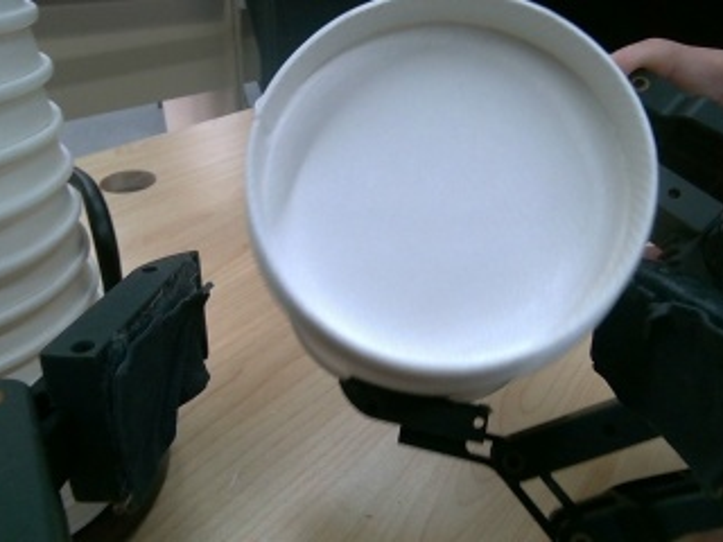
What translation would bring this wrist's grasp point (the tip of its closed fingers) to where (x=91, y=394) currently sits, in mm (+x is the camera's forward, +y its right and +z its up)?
(-42, -46, -16)

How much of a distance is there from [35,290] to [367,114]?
104mm

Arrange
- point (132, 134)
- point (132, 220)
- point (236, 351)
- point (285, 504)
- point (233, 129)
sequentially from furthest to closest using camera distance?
point (132, 134)
point (233, 129)
point (132, 220)
point (236, 351)
point (285, 504)

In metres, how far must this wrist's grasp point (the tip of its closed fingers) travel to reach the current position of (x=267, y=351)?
0.185

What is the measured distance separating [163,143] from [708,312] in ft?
1.802

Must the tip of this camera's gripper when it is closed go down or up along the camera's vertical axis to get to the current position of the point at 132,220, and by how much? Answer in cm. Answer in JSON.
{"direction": "up", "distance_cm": 4.3}

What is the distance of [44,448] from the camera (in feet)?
0.200

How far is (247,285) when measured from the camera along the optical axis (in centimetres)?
32.9

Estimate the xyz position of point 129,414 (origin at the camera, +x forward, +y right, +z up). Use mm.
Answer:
(76, -36, -22)

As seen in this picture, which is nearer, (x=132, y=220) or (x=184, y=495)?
(x=184, y=495)

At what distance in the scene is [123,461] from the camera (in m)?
0.075

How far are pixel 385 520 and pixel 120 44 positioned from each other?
1.748m

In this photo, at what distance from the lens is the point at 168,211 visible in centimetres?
40.7

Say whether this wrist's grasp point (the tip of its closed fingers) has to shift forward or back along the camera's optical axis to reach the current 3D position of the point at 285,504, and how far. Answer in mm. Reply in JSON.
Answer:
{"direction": "forward", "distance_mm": 95}

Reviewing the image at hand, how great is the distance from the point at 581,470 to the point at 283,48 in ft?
4.936

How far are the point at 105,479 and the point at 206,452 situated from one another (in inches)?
6.33

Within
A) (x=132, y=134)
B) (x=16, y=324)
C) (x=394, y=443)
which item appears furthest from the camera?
(x=132, y=134)

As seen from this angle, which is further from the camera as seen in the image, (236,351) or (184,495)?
(236,351)

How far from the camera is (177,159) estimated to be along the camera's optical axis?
49.6 centimetres

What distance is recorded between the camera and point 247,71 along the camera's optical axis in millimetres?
1863

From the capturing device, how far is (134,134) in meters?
2.294

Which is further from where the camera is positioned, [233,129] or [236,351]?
[233,129]

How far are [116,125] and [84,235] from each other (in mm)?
2415

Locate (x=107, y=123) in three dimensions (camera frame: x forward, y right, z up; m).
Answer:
(2.197, -1.159, 0.674)

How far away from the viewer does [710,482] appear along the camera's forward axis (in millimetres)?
70

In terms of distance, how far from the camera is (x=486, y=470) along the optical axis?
226mm

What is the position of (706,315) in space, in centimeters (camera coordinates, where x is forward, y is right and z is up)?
(7.0, 4.9, -0.6)
